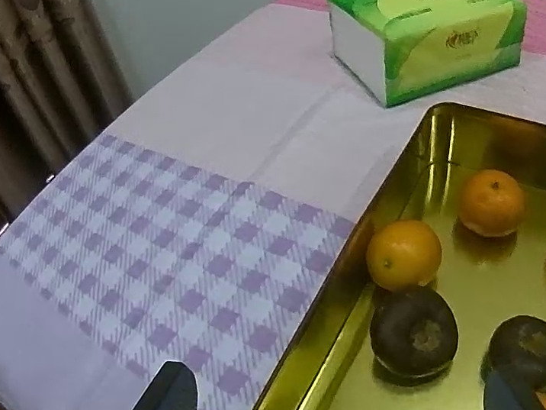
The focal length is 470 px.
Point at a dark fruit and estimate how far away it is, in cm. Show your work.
Pixel: (414, 334)
Edges: (402, 289), (424, 377)
Size in pixels = sqrt((424 - 402)**2 + (377 - 289)**2) = 91 px
Physical size ~ 4.0 cm
Distance = focal length * physical size / size in pixels = 470 * 4.0 / 91 = 20.7 cm
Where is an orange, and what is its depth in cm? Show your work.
Pixel: (406, 252)
Edges: (367, 261), (441, 246)
Size in pixels = sqrt((441 - 367)**2 + (261 - 246)**2) = 76 px
Physical size ~ 3.6 cm
Distance = focal length * physical size / size in pixels = 470 * 3.6 / 76 = 22.3 cm
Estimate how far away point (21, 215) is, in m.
0.316
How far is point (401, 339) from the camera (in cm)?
19.6
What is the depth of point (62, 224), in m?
0.303
